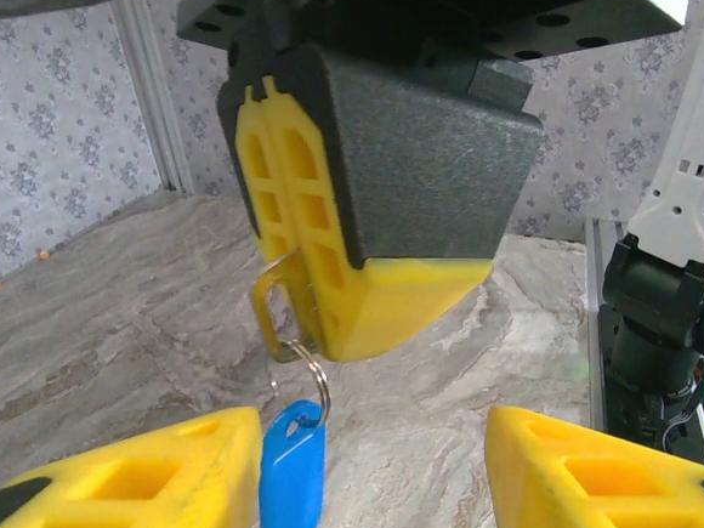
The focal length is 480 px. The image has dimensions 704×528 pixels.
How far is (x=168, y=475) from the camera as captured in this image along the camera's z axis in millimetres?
70

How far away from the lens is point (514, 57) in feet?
0.36

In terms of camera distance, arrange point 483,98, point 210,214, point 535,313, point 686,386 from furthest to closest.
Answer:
point 210,214
point 535,313
point 686,386
point 483,98

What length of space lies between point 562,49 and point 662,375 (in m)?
0.37

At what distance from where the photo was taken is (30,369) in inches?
19.36

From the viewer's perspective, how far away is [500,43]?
102 millimetres

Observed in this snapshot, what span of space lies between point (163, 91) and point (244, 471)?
877 millimetres

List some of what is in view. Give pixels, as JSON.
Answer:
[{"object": "blue key", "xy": [295, 471]}]

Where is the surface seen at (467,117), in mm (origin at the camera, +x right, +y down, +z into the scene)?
(23, -29, 92)

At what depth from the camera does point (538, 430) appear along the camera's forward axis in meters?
0.08

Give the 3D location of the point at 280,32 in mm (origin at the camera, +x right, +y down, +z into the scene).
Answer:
(-12, -40, 82)

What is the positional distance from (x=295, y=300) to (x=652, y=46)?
2.088 feet

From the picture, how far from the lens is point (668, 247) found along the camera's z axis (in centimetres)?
32.3

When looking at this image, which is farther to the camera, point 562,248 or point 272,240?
point 562,248

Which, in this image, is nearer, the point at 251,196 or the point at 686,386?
the point at 251,196

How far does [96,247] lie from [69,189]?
0.12m

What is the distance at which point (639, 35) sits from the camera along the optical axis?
9.1 cm

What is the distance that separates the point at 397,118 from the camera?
0.08 m
